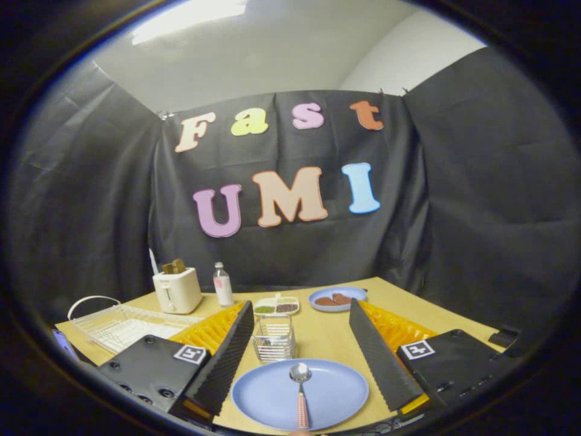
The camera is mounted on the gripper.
In the actual world, the small bottle at (223,284) is how far from the white toaster at (177,289)? Tell me briefly. -> About 180 mm, straight-line.
Relative to the camera, is the small bottle at (223,284) nearer than the white toaster at (177,289)? Yes or no? -> No
What depth does the camera see the surface at (229,193) at? Tell me briefly. -> 1069 mm, roughly.
How much distance separates the camera from the surface at (302,181)? Tell me briefly. -> Estimated at 1069 mm.
Give the depth of the surface at (337,358) relative to the camera. Tell me briefly. -> Depth: 294 mm.
Tell me how far into the scene the surface at (341,249) sits, measured from the camera. Tell me briefly. -> Roughly 1003 mm from the viewpoint.
Calculate the distance from the surface at (341,249) to the surface at (229,193). Tell me briefly. -> Approximately 704 mm.
Tell me which of the surface at (365,294) and the surface at (230,164) sits nearer to the lens. Answer in a sentence. -> The closer one is the surface at (365,294).
